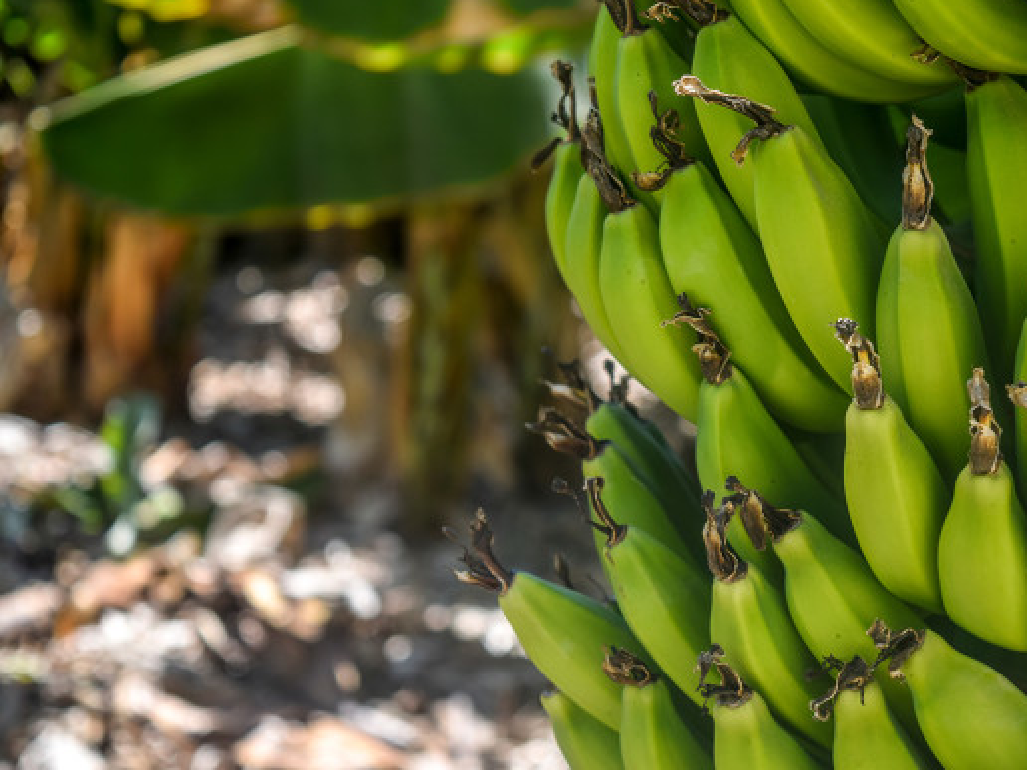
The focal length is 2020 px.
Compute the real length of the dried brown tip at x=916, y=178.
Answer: 40 mm
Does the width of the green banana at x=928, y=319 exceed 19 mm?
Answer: Yes
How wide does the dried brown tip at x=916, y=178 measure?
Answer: 11 mm
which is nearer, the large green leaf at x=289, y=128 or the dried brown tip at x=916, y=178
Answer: The dried brown tip
